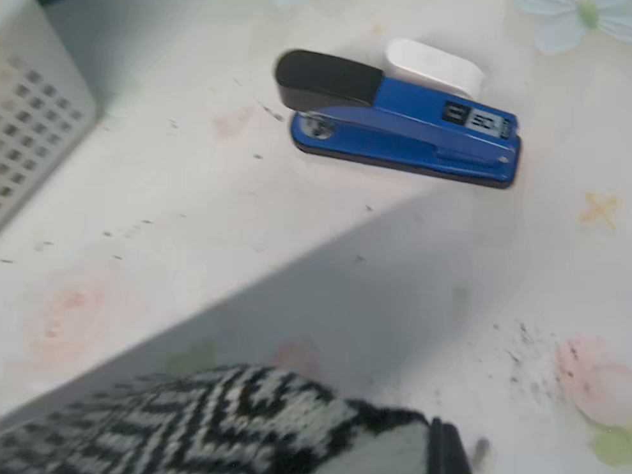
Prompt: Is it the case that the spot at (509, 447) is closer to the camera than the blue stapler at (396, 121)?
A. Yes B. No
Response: A

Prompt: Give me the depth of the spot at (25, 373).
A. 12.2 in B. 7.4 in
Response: A

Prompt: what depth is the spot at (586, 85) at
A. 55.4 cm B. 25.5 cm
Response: B

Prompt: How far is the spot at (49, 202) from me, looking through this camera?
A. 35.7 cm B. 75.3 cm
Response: A

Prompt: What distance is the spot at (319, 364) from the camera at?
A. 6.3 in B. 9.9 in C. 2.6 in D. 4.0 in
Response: B

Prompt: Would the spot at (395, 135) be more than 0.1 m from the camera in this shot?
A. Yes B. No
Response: A

